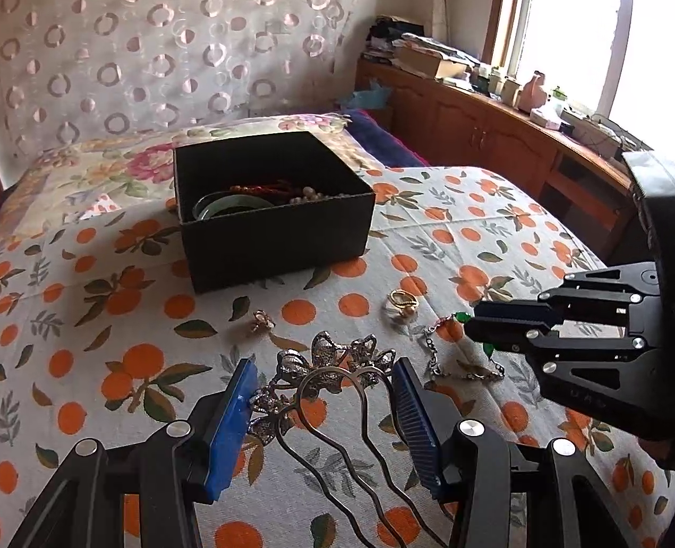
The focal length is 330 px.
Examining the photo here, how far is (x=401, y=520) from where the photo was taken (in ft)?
0.39

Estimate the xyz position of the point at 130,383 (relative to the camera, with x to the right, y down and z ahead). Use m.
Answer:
(-0.116, 0.061, 0.149)

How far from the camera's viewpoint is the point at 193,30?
1344mm

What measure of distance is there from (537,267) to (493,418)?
0.18m

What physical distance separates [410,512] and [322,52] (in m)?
2.27

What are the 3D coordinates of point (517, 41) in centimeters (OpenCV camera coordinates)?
(110.0, -141.3, 137.5)

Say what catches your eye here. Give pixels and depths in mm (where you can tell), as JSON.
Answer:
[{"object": "floral pillow", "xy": [114, 167], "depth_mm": 871}, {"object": "pearl", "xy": [401, 302], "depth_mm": 220}, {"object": "metal butterfly hair comb", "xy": [337, 374], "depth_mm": 122}, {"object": "open black box", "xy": [273, 210], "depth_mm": 185}, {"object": "chain bracelet", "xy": [454, 369]}, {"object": "bed", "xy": [512, 220], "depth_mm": 338}]

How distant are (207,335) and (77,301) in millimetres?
112

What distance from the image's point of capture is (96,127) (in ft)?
4.63

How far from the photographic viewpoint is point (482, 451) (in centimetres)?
6.4

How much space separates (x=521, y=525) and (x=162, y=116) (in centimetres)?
218.2

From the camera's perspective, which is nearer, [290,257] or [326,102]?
[290,257]

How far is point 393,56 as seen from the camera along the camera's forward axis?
1734 mm

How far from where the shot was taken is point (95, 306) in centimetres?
18.2

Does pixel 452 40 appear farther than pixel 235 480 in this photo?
Yes

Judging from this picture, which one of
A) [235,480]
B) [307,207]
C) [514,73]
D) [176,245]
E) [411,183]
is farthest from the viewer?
[514,73]

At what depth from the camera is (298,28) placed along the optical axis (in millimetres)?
1598

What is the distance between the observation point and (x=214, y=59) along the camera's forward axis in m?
1.53
